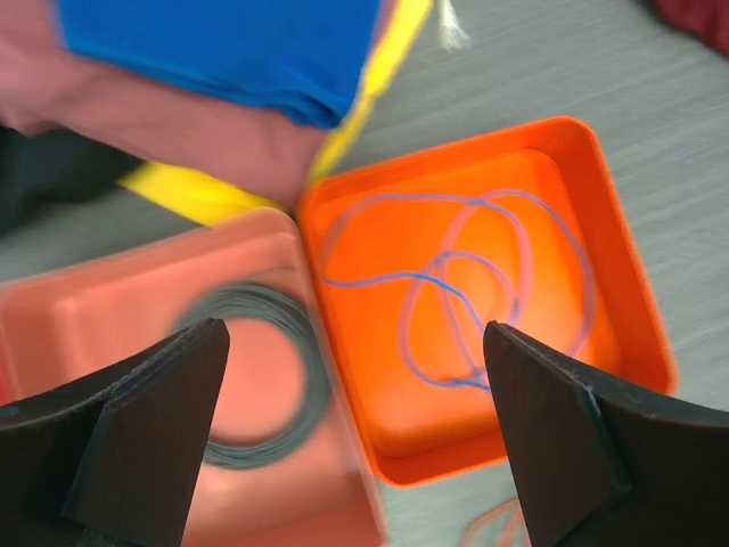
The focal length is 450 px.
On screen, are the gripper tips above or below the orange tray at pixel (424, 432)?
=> In the picture, the gripper tips are above the orange tray at pixel (424, 432).
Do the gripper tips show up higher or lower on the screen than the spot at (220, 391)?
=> In the picture, the gripper tips appear higher than the spot at (220, 391).
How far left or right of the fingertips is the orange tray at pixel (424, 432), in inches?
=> To line the gripper up with the orange tray at pixel (424, 432), it needs to move 1.7 in to the right.
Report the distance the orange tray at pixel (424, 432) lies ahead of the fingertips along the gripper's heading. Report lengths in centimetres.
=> To be level with the orange tray at pixel (424, 432), the gripper must still advance 3.0 cm.
